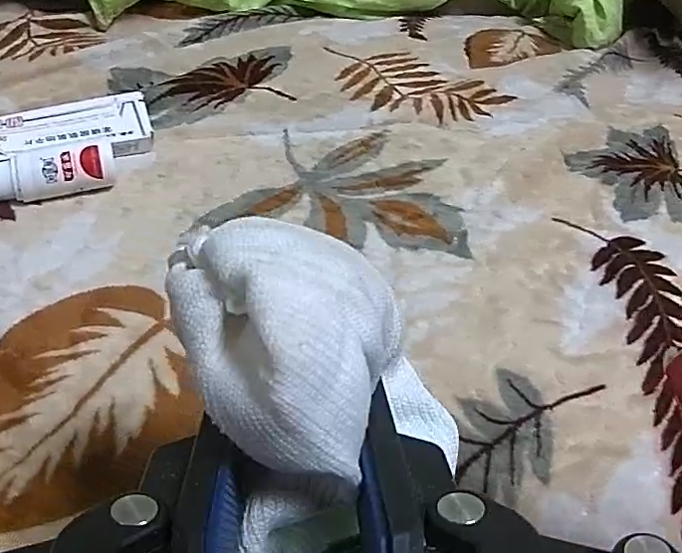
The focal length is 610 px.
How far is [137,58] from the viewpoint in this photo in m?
0.465

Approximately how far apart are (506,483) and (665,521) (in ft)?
0.241

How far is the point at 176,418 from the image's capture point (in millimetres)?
223

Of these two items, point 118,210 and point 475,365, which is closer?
point 475,365

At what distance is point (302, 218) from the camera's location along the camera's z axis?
1.114 feet

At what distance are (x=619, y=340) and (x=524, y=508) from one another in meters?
0.116

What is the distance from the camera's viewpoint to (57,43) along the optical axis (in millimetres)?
491

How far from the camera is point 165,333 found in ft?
0.849

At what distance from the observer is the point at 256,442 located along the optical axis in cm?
8.7

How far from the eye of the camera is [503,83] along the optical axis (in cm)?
52.4

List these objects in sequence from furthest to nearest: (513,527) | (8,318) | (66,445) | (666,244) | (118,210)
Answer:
(666,244)
(118,210)
(8,318)
(66,445)
(513,527)

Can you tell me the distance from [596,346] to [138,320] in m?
0.216

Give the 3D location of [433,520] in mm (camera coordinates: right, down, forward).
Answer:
(13, 34, 79)

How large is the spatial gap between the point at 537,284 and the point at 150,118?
0.903 ft

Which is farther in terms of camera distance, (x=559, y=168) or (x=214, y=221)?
(x=559, y=168)

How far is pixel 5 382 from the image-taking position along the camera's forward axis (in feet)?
0.720

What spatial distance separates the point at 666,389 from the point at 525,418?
0.265 feet

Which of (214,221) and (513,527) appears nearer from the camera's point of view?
(513,527)

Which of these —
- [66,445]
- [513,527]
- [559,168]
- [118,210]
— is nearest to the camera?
[513,527]

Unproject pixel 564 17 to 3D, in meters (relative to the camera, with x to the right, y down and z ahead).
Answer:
(0.273, -0.305, 0.654)

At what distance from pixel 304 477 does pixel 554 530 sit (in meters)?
0.154

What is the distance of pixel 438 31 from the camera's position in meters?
0.631

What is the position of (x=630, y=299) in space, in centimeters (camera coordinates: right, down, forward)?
(15.9, 1.5, 31.0)
